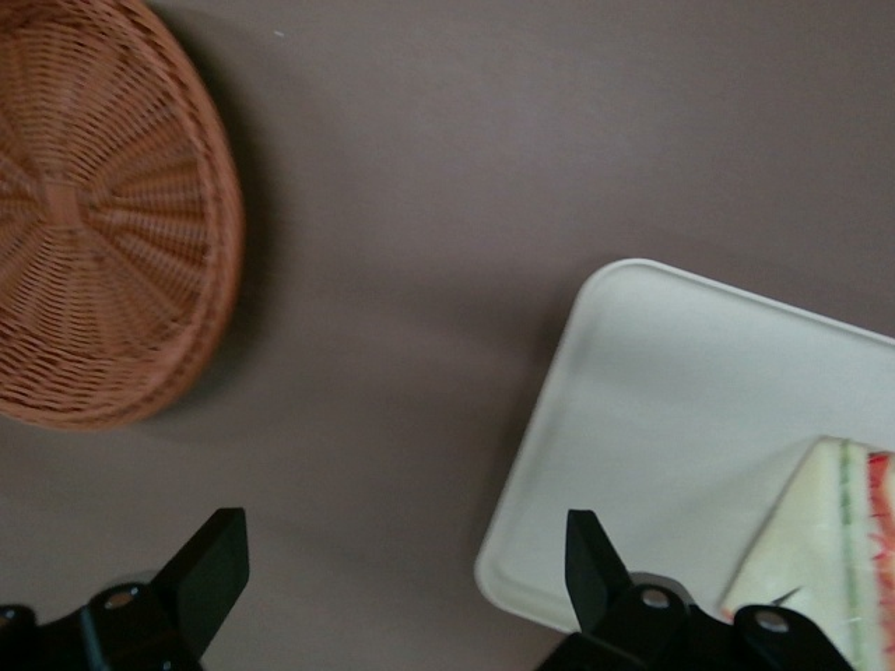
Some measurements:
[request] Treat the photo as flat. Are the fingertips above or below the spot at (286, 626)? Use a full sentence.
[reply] The fingertips appear above the spot at (286, 626) in the photo.
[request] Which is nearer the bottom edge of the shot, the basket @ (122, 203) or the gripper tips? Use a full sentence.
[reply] The gripper tips are closer to the bottom edge than the basket @ (122, 203).
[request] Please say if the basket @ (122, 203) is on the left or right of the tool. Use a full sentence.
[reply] From the hand's current position, the basket @ (122, 203) is to the left.
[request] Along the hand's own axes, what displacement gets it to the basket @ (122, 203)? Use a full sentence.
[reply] The TCP reaches the basket @ (122, 203) after a tool-frame translation of 20.3 cm left, 11.0 cm up and 21.3 cm forward.
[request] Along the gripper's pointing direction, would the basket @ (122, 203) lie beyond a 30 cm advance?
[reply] No
